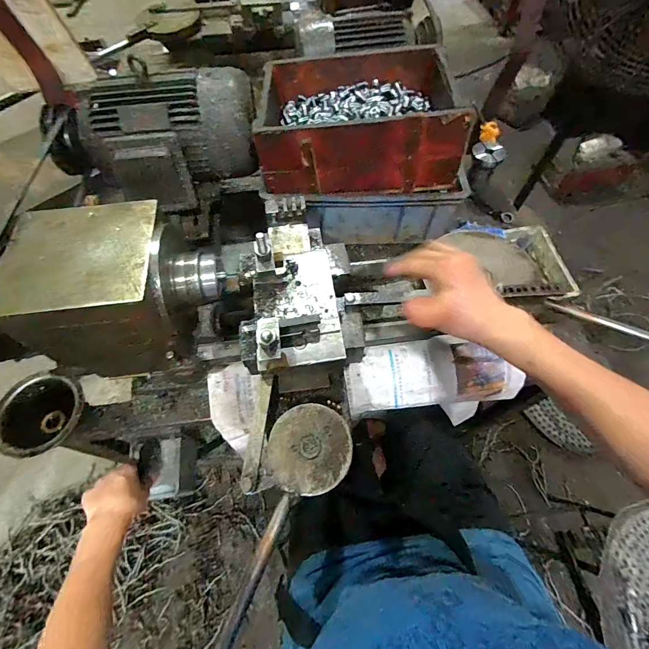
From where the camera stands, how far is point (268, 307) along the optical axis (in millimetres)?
495

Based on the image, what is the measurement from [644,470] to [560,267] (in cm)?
51.0

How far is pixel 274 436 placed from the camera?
44.7 centimetres

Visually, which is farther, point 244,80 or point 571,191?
point 571,191

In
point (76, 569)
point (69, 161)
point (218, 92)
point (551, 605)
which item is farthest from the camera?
point (69, 161)

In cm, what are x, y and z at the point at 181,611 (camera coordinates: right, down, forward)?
(-42.0, 82.8, 110.5)

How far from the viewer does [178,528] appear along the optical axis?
3.814 feet

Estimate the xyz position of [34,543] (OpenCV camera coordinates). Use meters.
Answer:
(-0.829, 0.619, 1.056)

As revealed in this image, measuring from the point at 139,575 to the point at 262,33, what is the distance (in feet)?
5.33

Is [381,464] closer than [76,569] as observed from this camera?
No

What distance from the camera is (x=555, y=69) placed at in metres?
2.04

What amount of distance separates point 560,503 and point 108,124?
1.58 meters

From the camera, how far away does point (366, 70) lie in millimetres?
709

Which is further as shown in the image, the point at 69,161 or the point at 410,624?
the point at 69,161

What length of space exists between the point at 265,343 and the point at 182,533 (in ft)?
3.43

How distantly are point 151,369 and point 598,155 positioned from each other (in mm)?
2167

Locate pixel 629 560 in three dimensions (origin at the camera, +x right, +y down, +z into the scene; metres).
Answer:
(0.461, 0.354, 0.591)

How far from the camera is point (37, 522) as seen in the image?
1.08 m

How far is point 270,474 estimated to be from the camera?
0.43m

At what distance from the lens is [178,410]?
0.64 m

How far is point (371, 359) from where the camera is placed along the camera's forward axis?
0.64m

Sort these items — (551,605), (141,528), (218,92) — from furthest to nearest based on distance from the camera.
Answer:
(141,528) → (218,92) → (551,605)

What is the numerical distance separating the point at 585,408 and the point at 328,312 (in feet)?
0.95
